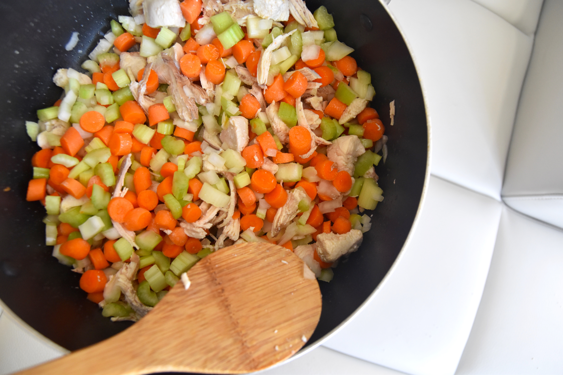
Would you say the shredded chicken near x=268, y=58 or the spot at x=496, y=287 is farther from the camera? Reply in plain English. Of the shredded chicken near x=268, y=58 and the spot at x=496, y=287, the one sitting further away is the spot at x=496, y=287.
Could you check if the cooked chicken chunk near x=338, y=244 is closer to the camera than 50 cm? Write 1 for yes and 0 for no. 1
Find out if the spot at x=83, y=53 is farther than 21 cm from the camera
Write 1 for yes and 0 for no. 1
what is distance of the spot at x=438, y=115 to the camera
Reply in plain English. Relative to the camera, the spot at x=438, y=115 sits at a depth of 31.0 cm.
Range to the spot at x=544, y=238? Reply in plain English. From the lens, the spot at x=544, y=238 is about 30.8 cm away.
